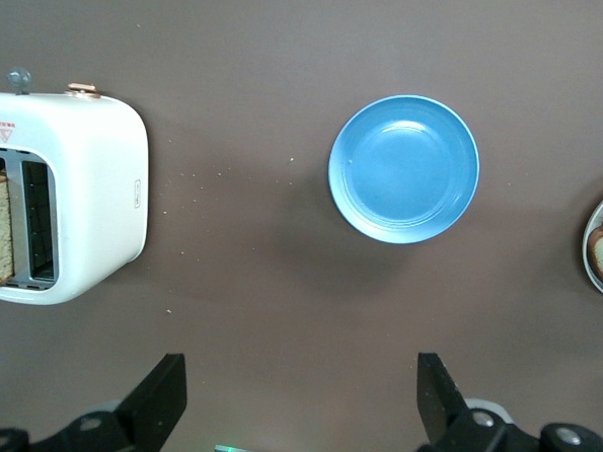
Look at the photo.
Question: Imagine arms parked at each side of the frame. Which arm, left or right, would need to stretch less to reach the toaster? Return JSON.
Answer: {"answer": "left"}

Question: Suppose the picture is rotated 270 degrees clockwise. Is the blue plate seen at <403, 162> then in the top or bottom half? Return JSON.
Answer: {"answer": "top"}

